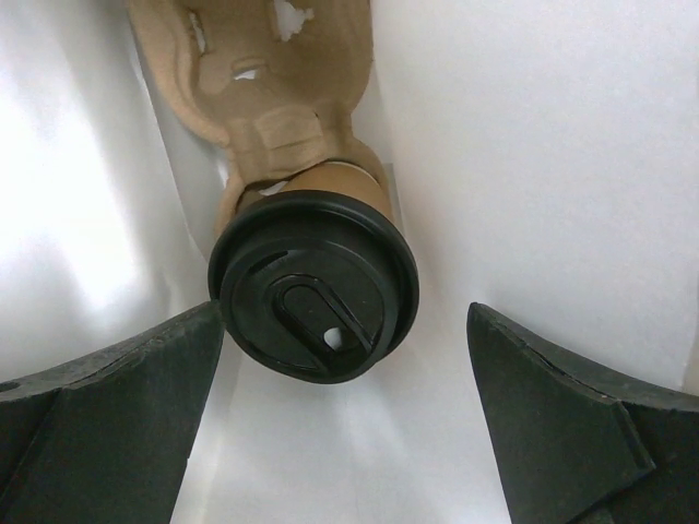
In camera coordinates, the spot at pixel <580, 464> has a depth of 0.072 m.
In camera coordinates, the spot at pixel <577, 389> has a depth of 0.075 m.
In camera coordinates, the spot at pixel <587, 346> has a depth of 0.096 m.
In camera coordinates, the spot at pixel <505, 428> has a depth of 0.110 m.
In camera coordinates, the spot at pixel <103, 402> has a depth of 0.082 m.
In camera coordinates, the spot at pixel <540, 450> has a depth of 0.089 m.
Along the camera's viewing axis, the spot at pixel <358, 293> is 0.125 m out.
